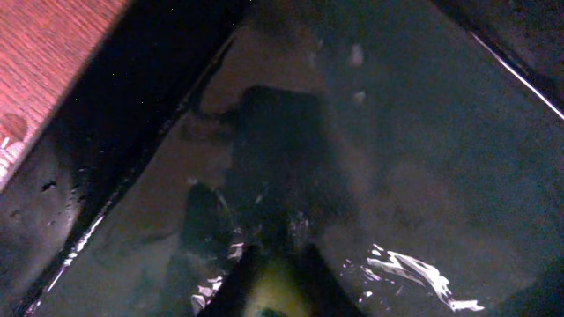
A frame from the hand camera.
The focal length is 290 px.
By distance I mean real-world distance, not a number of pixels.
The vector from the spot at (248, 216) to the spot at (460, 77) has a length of 8.8 cm.
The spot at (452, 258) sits 10.5 cm from the camera.
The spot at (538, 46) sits 8.6 cm from the camera.
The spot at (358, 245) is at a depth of 10.1 cm.
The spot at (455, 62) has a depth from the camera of 9.8 cm.
